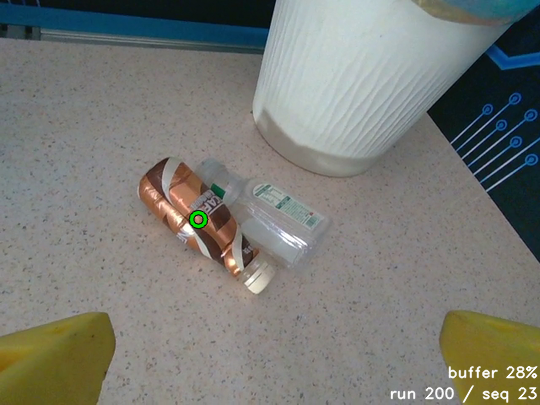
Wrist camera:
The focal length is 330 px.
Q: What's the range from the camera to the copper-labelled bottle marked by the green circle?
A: about 319 mm
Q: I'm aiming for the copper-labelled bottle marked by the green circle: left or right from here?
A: left
